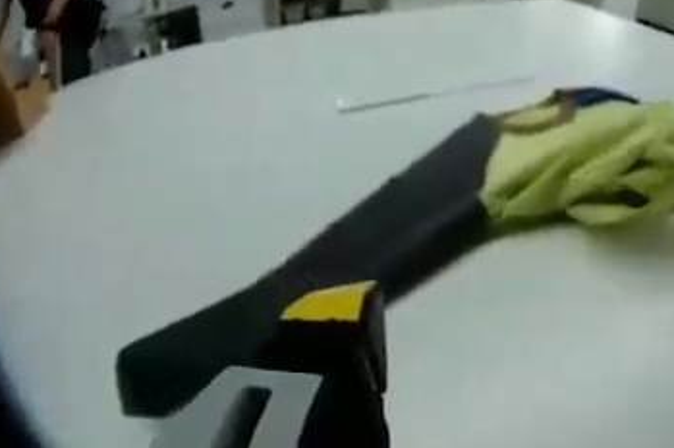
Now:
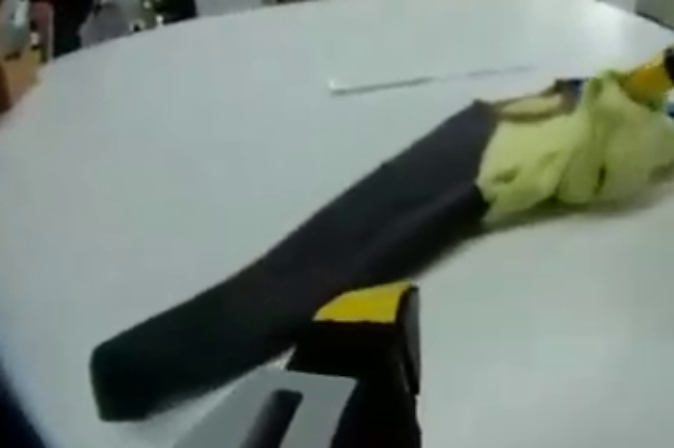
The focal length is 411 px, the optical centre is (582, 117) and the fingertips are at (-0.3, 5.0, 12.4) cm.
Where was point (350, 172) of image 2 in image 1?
[359, 188]
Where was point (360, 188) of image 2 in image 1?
[369, 202]
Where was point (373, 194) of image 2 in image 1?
[382, 207]
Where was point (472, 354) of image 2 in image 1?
[478, 353]
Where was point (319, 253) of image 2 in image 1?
[333, 264]
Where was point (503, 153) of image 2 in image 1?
[506, 164]
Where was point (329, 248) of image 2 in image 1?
[342, 258]
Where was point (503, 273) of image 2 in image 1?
[508, 278]
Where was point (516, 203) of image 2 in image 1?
[522, 213]
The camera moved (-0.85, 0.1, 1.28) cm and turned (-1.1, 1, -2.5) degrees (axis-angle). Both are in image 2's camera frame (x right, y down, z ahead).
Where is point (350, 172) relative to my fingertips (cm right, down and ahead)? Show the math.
Same point in image 1: (359, 188)
Lens distortion: too large to triangulate
Depth by eye ≈ 30.5 cm
Right of the camera ≈ -19.6 cm
Down from the camera ≈ 4.7 cm
Offset = (right, down, depth) − fingertips = (-19.6, 4.7, 30.5) − (-0.3, 5.0, 12.4) = (-19.3, -0.3, 18.1) cm
Would closing now pinch that exact spot? no
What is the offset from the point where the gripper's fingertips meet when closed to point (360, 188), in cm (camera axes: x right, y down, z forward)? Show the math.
Same point in image 1: (369, 202)
Lens distortion: too large to triangulate
Depth by eye ≈ 28.7 cm
Right of the camera ≈ -17.6 cm
Down from the camera ≈ 5.6 cm
Offset = (right, down, depth) − fingertips = (-17.6, 5.6, 28.7) − (-0.3, 5.0, 12.4) = (-17.3, 0.6, 16.3) cm
Would closing now pinch that exact spot? no
